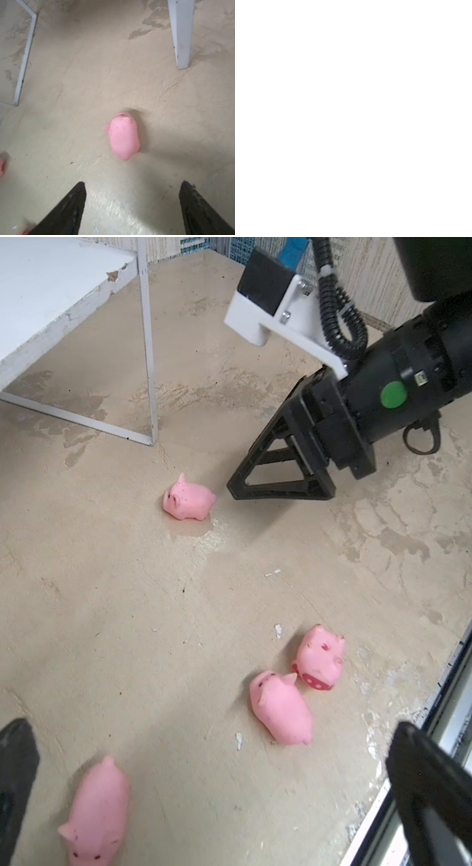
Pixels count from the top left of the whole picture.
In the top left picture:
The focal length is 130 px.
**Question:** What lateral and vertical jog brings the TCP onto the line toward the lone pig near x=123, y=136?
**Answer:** 0.7 centimetres to the left, 1.2 centimetres up.

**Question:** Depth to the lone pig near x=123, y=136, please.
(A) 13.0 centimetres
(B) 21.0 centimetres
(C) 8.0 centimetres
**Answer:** A

